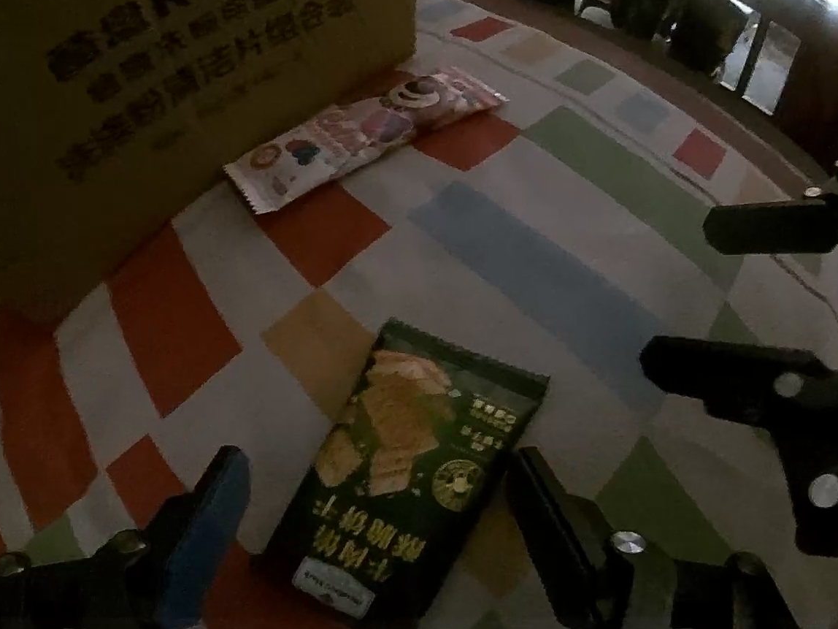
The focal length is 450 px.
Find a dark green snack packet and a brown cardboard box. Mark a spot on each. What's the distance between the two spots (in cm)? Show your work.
Dark green snack packet: pixel (412, 484), depth ≈ 11.1 cm
Brown cardboard box: pixel (127, 61), depth ≈ 10.8 cm
Difference across the image ≈ 15.5 cm
Depth difference = 11.1 - 10.8 = 0.3 cm
Distance = sqrt(difference across the image^2 + depth difference^2) = sqrt(15.5^2 + 0.3^2) = 15.5 cm
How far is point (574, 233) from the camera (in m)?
0.152
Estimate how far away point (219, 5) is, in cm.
11.6
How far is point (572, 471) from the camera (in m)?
0.118
